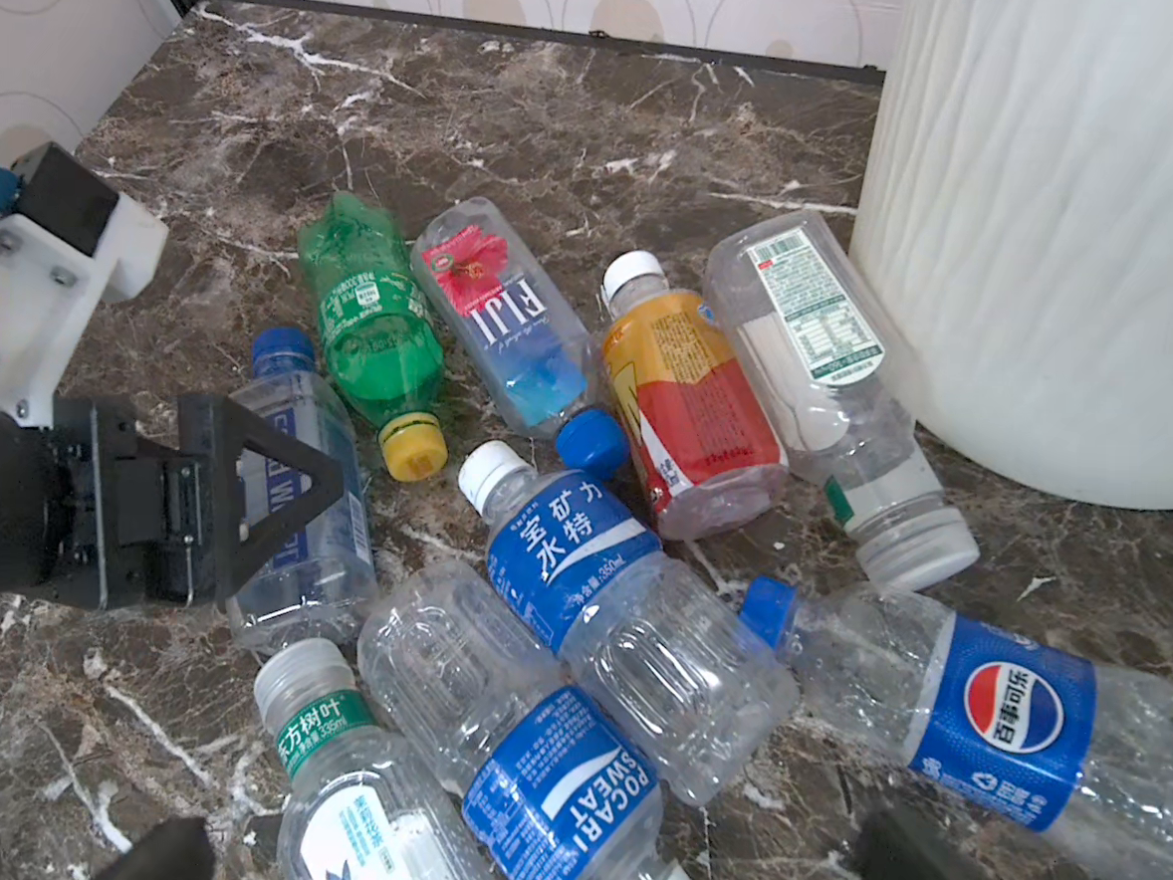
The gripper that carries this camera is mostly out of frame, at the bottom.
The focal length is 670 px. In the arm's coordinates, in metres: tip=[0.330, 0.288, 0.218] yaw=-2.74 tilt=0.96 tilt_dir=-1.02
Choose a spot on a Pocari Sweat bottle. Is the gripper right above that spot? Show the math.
Pocari Sweat bottle: at (561, 806)
Where the gripper would land: (620, 843)
Offset right in the image ≈ -0.018 m
Offset up in the image ≈ 0.011 m
Image right, in the arm's axes = (cos(yaw), sin(yaw)) = (cos(-2.74), sin(-2.74)) = (-0.920, -0.391)
Image up, in the arm's axes = (-sin(yaw), cos(yaw)) = (0.391, -0.920)
Move = offset right × image right + offset up × image up = -0.018 × (-0.920, -0.391) + 0.011 × (0.391, -0.920) = (0.021, -0.003) m
New position = tip + move = (0.330, 0.288) + (0.021, -0.003) = (0.351, 0.285) m
Distance to move = √(0.021² + (-0.003)²) = 0.021 m
Lined up (within 0.02 m)? 0.021 ≥ 0.02, so no
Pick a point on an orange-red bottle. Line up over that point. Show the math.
Orange-red bottle: at (694, 417)
Where the gripper would land: (620, 843)
Offset right in the image ≈ 0.041 m
Offset up in the image ≈ 0.145 m
Image right, in the arm's axes = (cos(yaw), sin(yaw)) = (cos(-2.74), sin(-2.74)) = (-0.920, -0.391)
Image up, in the arm's axes = (-sin(yaw), cos(yaw)) = (0.391, -0.920)
Move = offset right × image right + offset up × image up = 0.041 × (-0.920, -0.391) + 0.145 × (0.391, -0.920) = (0.019, -0.149) m
New position = tip + move = (0.330, 0.288) + (0.019, -0.149) = (0.349, 0.139) m
Distance to move = √(0.019² + (-0.149)²) = 0.150 m
Lined up before the move (within 0.02 m)? 0.150 ≥ 0.02, so no
